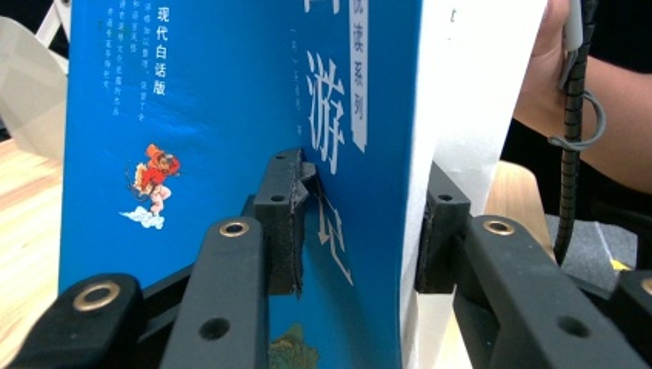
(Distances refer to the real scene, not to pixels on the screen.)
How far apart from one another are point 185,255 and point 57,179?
0.27 m

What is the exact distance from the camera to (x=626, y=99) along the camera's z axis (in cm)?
29.3

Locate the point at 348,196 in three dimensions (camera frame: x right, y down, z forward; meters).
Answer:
(0.006, 0.003, 0.090)

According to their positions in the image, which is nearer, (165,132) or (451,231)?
(451,231)

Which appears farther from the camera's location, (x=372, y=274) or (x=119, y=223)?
(x=119, y=223)

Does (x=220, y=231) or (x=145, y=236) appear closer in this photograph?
(x=220, y=231)

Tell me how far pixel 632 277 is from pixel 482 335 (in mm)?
29

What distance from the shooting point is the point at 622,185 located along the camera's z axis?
0.36 m

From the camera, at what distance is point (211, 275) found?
6.1 cm

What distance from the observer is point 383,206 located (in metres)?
0.08

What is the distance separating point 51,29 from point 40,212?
0.19 meters

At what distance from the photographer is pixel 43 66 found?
267 mm

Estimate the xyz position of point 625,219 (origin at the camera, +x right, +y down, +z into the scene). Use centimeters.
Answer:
(30.9, 3.5, 34.2)

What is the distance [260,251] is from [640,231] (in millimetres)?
426

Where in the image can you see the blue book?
(231,99)

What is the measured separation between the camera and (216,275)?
6.1 cm

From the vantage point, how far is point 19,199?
1.014 ft

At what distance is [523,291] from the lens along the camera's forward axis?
0.06 metres
